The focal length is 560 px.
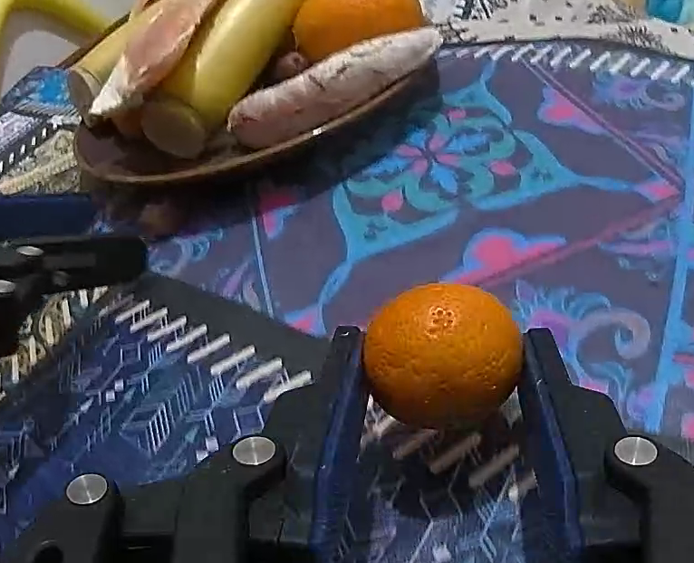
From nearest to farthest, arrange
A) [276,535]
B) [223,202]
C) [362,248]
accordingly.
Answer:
[276,535] < [362,248] < [223,202]

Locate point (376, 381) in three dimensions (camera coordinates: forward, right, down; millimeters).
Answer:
(112, 6, 20)

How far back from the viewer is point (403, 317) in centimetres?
11.1

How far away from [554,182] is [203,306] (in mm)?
130

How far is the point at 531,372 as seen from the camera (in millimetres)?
100

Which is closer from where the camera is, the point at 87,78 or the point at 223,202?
the point at 223,202

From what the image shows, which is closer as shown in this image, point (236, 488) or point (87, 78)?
point (236, 488)

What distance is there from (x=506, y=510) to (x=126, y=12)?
5.518ft

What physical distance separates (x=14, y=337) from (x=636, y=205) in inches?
7.66

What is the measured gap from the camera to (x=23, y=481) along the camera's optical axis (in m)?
0.143

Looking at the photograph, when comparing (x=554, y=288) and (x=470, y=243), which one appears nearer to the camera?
(x=554, y=288)

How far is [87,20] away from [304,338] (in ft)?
4.850

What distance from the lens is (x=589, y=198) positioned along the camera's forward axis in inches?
7.05

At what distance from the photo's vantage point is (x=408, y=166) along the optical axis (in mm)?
215

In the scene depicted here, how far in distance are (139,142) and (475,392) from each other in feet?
0.738

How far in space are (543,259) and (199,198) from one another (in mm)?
141

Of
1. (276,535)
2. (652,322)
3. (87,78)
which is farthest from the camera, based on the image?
(87,78)

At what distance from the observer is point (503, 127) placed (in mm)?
219

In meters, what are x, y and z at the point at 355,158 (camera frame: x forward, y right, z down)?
(0.224, 0.003, -0.050)

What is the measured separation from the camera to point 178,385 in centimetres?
16.2

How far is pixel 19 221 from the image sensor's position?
19.6cm

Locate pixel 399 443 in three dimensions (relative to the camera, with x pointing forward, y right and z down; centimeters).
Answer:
(13.8, 1.2, 4.1)

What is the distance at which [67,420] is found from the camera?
0.159 metres
